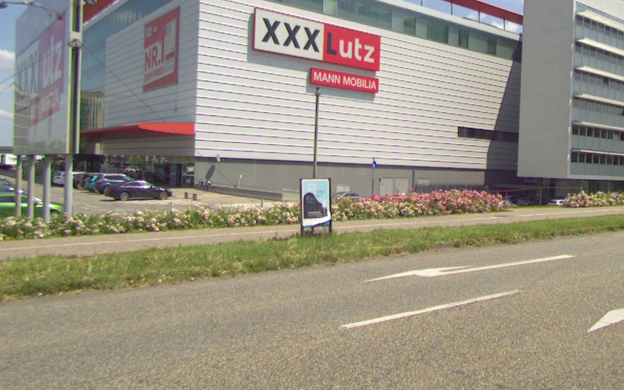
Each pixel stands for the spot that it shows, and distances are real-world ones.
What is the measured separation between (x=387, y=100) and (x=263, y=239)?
65.0 meters

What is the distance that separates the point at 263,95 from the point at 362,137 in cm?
1489

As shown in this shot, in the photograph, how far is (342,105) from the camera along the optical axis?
6953 cm

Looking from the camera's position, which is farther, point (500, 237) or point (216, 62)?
point (216, 62)

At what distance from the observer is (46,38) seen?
575 inches

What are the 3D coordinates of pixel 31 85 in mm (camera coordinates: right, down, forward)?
(-7653, -2924, 16260)

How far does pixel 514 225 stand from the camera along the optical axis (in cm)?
1386

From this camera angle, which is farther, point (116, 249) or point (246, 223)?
point (246, 223)

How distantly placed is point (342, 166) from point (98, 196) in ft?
100

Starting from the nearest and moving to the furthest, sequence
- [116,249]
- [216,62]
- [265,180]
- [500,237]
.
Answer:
1. [116,249]
2. [500,237]
3. [216,62]
4. [265,180]

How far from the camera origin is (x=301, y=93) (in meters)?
66.1

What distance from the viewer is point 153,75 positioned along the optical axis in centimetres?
6926

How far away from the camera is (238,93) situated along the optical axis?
61.7 m

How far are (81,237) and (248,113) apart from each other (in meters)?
51.5

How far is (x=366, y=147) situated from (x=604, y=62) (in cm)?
3411

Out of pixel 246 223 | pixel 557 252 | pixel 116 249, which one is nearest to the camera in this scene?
pixel 116 249

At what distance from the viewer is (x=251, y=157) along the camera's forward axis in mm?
63118

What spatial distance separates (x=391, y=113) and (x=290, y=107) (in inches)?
608

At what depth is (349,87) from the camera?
230ft

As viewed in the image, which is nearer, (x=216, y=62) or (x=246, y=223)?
(x=246, y=223)

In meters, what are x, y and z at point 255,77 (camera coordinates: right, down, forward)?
(-6.06, -12.47, 62.80)

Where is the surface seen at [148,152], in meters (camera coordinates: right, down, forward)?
(-19.61, -5.06, 70.84)

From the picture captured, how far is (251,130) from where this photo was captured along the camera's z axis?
62910 millimetres
